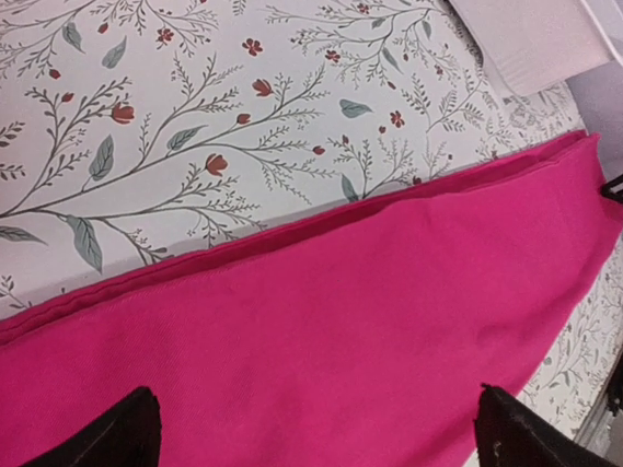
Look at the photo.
Of point (262, 10) and point (128, 234), the one with the larger depth is point (262, 10).
Of point (160, 312) and point (244, 176), the one in front from the camera's view is point (160, 312).
Point (175, 92) has a depth from the camera of 0.236 m.
The z-distance from the camera to point (181, 186) is 0.228 m.
The camera sees point (260, 115) at a depth of 0.262 m.
The vector from point (175, 92) to point (160, 312) has a length of 0.149 m.
Point (128, 234) and point (181, 186) are 0.046 m apart.
